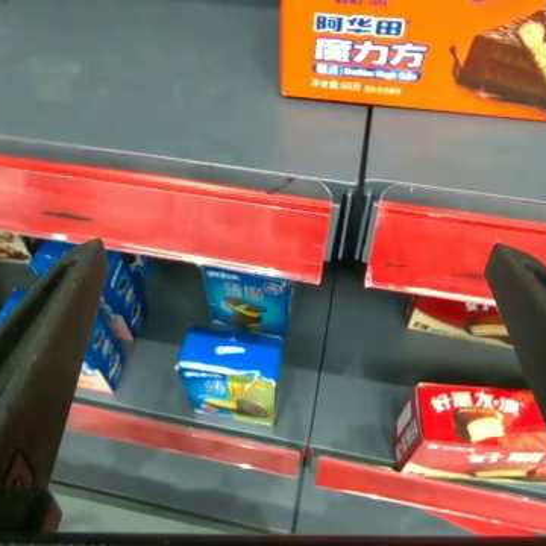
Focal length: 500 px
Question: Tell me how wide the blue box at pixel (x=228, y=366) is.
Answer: approximately 9.8 cm

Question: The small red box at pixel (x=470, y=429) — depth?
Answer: approximately 45.2 cm

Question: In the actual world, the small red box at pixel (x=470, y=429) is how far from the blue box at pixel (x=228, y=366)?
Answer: approximately 23.3 cm

